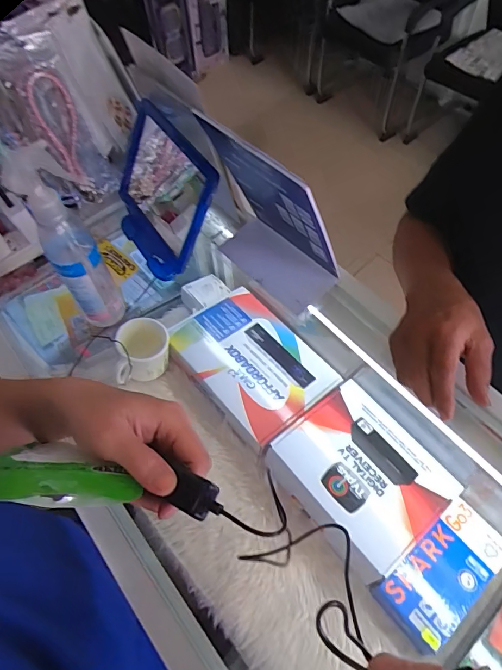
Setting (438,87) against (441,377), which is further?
(438,87)

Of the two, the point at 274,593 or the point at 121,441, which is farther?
the point at 274,593

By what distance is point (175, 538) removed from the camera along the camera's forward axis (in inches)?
22.89

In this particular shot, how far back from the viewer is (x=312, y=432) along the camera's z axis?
2.100ft

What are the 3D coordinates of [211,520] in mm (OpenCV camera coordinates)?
(-56, 260, 604)

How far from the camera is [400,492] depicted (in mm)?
592

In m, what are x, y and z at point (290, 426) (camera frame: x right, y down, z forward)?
(0.059, 0.138, 0.648)

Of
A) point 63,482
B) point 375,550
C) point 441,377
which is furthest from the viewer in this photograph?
point 375,550

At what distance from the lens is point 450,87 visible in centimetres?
232.0

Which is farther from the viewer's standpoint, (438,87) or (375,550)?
(438,87)

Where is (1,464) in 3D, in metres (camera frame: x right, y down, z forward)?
(-0.169, 0.088, 0.291)

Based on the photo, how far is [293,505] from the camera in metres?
0.63

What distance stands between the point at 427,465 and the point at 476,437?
18.3 cm

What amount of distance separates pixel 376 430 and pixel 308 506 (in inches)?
5.84

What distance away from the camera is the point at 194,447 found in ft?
1.00

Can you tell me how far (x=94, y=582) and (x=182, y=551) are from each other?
0.625 feet

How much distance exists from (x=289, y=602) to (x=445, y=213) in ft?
1.85

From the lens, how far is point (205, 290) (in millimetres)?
828

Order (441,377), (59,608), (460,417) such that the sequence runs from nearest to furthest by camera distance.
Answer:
(59,608) → (441,377) → (460,417)

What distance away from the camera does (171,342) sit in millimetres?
727

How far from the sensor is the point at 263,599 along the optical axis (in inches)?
21.63

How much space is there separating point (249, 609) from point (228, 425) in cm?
25.4

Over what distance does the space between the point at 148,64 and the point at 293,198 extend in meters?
0.24
